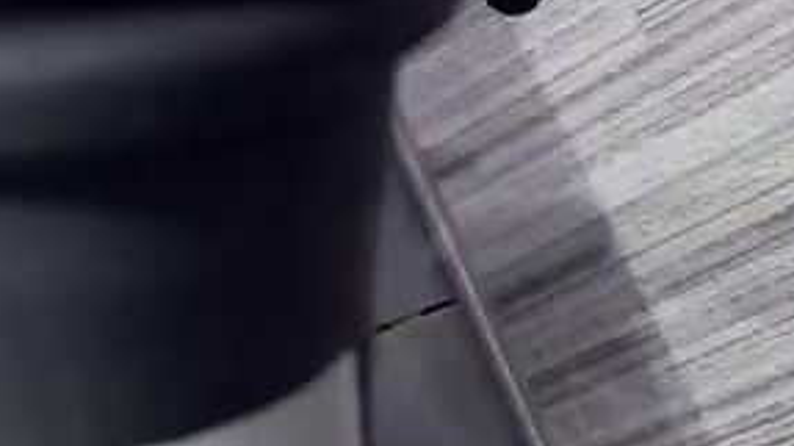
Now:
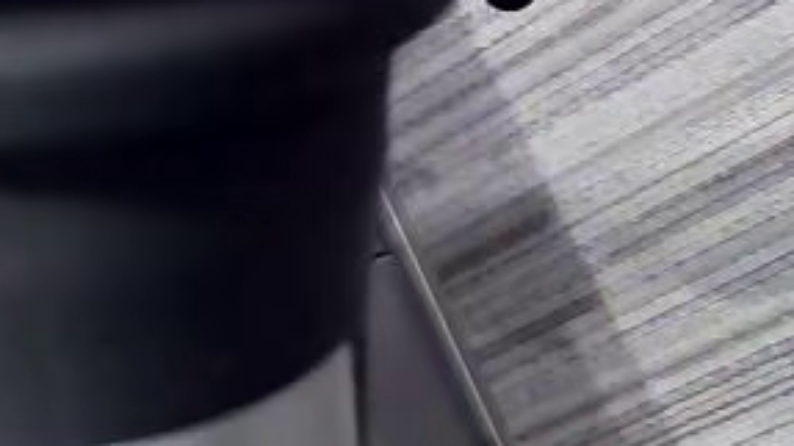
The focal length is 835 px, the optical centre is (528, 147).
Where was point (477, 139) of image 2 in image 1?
[538, 171]
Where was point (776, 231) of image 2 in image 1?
out of view
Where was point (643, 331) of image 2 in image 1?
[698, 364]
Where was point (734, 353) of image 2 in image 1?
[789, 389]
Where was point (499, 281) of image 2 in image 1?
[557, 309]
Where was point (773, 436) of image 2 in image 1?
out of view
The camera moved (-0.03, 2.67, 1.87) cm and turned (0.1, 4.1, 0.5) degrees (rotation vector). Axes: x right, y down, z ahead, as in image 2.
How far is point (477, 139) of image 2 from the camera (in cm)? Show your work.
In image 1: (538, 171)
Lens distortion: small
Without the rotation = (538, 171) rotated by (-0.1, -4.1, -0.5) degrees = (478, 173)
Parallax in y = 173 - 139 = 34 px
Pixels from centre = 173 - 147 = 26 px
Depth = (focal length · move down - pixels from centre · move ahead) / parallax = (835 · 2.67 - 26 · 1.87) / 34 = (2229.45 - 48.62) / 34 = 2180.83 / 34 = 64.1 cm
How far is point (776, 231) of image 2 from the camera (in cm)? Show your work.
In image 1: out of view, so can't triangulate
Depth ≈ 57.6 cm
